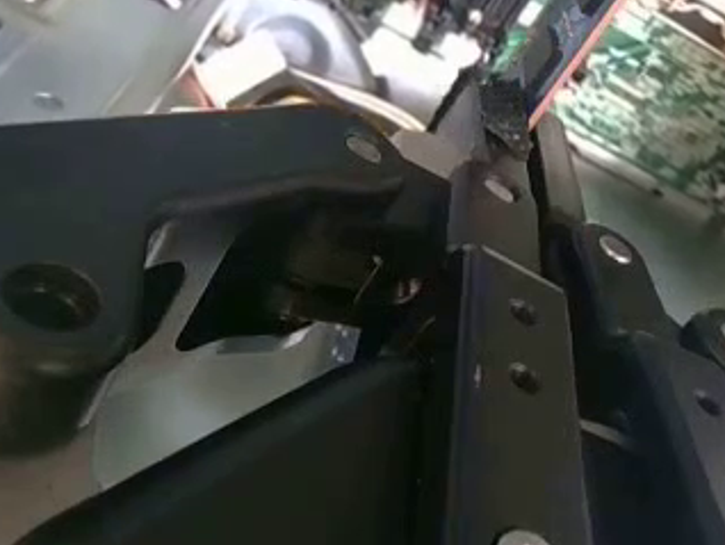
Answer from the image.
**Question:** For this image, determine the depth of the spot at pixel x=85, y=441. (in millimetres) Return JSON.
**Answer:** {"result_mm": 77}

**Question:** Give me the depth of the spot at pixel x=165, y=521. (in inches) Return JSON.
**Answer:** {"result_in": 2.6}

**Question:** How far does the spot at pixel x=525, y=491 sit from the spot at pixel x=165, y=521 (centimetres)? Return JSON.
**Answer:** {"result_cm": 2.7}

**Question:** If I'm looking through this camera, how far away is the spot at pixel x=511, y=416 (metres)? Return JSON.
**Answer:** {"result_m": 0.078}

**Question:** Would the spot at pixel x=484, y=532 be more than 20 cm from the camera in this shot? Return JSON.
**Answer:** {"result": false}

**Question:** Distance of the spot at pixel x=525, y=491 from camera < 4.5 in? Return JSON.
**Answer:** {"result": true}

